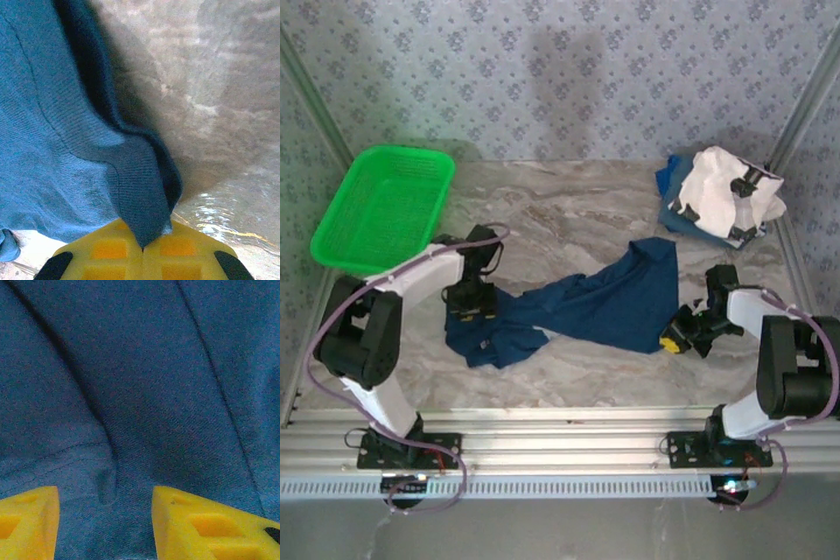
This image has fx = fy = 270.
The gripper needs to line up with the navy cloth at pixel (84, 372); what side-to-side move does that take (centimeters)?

left 0.7 cm

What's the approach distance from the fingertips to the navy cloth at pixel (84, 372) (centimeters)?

1.6 cm

